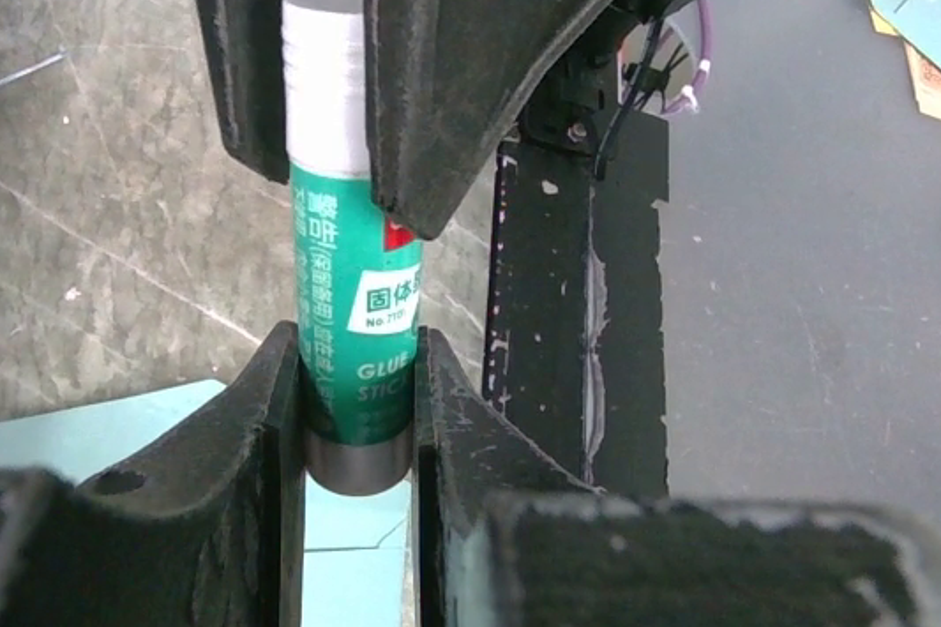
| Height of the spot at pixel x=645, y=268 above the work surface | 0.0 cm |
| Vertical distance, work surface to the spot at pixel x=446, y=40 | 32.7 cm |
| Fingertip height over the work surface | 25.5 cm |
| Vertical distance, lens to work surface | 39.6 cm |
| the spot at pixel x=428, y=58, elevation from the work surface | 32.6 cm |
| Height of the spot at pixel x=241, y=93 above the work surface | 30.3 cm |
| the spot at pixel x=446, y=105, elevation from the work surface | 32.1 cm |
